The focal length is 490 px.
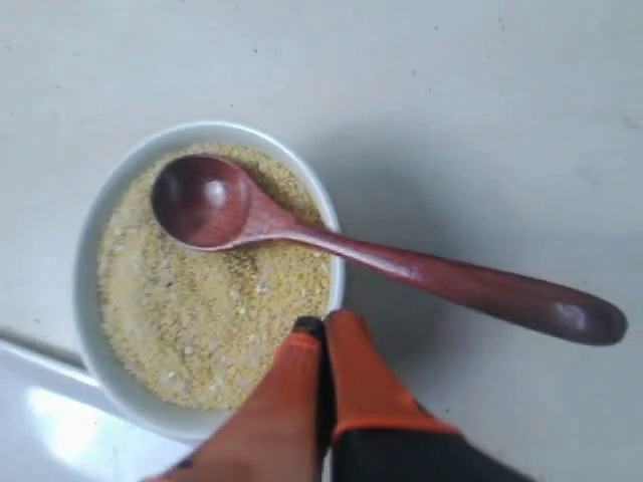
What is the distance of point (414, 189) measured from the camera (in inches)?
8.71

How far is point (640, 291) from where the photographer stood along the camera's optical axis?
18.5 cm

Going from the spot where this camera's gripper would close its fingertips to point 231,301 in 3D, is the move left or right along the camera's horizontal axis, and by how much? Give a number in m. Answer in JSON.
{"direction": "left", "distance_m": 0.038}

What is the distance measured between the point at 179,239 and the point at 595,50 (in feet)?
0.612

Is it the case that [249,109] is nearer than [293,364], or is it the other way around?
[293,364]

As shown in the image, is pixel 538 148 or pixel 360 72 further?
pixel 360 72

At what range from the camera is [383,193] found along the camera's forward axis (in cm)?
22.6

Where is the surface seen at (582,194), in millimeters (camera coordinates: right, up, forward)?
(103, 10, 196)

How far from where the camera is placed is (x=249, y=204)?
19.5 centimetres

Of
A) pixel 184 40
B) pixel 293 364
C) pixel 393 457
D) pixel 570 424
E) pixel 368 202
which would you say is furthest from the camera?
pixel 184 40

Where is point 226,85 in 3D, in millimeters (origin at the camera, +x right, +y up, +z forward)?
(-50, 73, 267)

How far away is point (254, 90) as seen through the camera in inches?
10.22

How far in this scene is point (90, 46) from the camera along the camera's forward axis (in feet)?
1.014

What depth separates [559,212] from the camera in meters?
0.199

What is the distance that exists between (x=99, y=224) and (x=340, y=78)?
0.130 metres

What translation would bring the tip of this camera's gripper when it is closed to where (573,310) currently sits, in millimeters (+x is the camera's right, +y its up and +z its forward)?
(66, 10, 13)

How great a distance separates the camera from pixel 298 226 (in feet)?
0.593

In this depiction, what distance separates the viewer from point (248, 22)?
0.267 m

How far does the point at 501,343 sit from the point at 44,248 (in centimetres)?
25.9

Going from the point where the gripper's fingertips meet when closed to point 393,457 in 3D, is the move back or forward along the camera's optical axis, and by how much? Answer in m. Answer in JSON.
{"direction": "back", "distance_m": 0.057}

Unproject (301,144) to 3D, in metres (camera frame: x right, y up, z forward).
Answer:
(-0.009, 0.038, 0.245)

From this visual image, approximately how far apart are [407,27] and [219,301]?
151 mm

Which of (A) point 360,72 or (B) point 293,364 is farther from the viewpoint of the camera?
(A) point 360,72

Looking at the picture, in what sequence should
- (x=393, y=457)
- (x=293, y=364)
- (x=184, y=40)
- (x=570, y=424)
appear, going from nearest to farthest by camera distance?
(x=393, y=457) < (x=293, y=364) < (x=570, y=424) < (x=184, y=40)

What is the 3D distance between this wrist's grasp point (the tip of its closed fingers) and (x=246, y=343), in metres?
0.082

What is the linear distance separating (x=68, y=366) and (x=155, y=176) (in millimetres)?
128

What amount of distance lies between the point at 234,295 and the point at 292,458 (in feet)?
0.462
